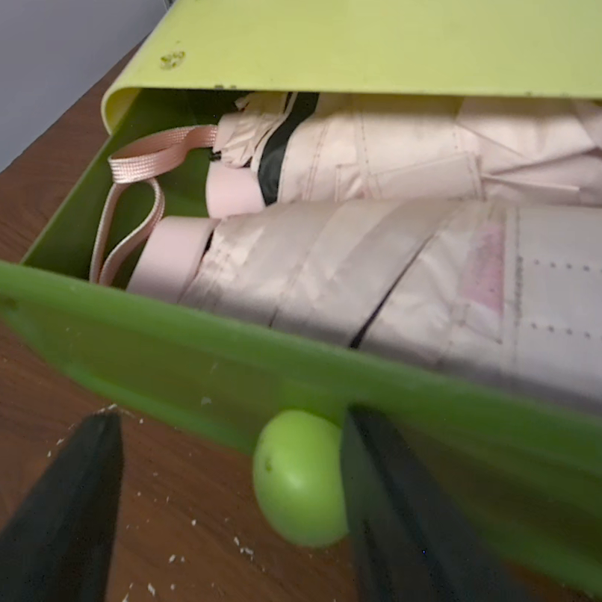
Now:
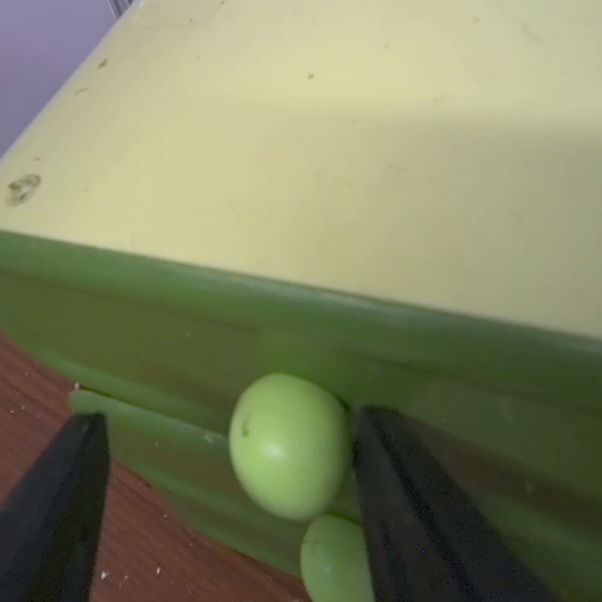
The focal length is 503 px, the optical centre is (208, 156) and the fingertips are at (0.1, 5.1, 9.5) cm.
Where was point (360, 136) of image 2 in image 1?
[426, 10]
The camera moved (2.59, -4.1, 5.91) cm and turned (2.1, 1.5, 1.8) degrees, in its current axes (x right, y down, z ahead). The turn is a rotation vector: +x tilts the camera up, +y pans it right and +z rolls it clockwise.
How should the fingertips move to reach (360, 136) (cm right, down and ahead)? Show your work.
Match in image 1: (426, 10)
Lens distortion: small, but non-square pixels can throw off triangulation
Estimated depth ~ 10.5 cm
Right of the camera = (x - centre x) * depth / focal length = (360 - 208) * 10.5 / 503 = 3.2 cm
Down from the camera = (y - centre y) * depth / focal length = (136 - 156) * 10.5 / 503 = -0.4 cm
Offset = (right, down, depth) - fingertips = (3.2, -0.4, 10.5) - (0.1, 5.1, 9.5) = (3.1, -5.5, 1.0) cm
Between the fingers? no
